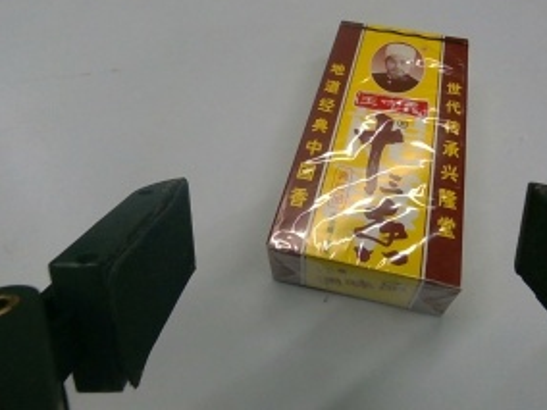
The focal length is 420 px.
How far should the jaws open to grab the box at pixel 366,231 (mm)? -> Somewhere near 58 mm.
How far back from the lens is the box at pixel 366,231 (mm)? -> The depth is 130 mm.
